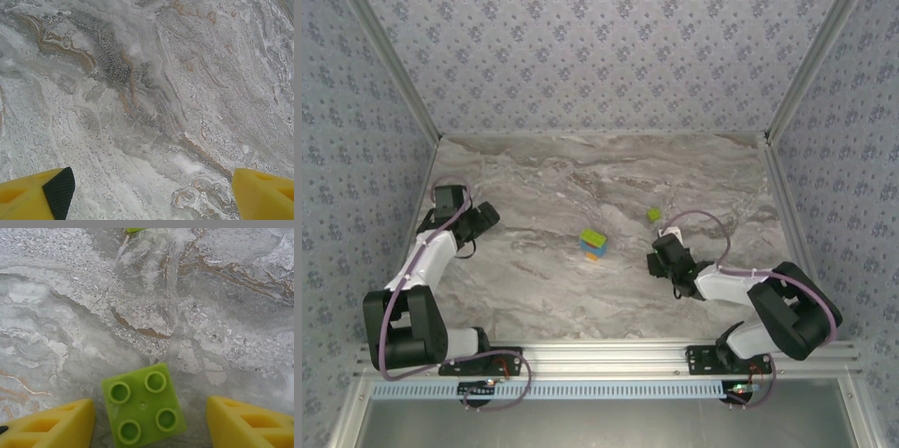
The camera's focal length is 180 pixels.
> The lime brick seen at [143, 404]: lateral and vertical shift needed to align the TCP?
Move 3 millimeters left and 12 millimeters up to align with the lime brick seen at [143, 404].
